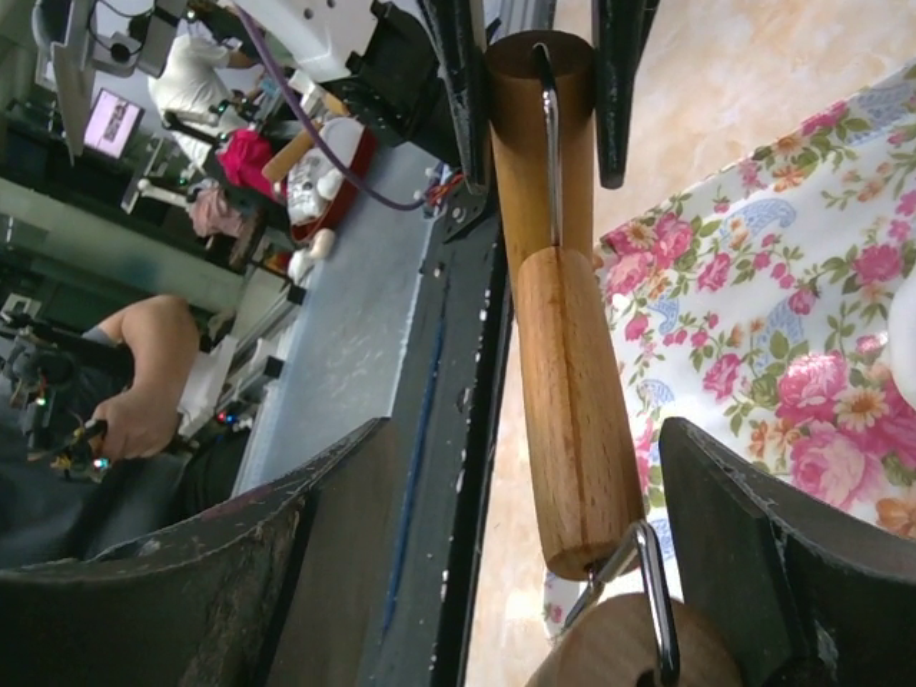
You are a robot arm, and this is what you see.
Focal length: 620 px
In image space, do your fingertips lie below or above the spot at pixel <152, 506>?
above

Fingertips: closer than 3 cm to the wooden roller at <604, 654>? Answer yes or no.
no

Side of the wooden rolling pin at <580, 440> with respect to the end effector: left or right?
right

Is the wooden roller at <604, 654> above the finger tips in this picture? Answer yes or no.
no

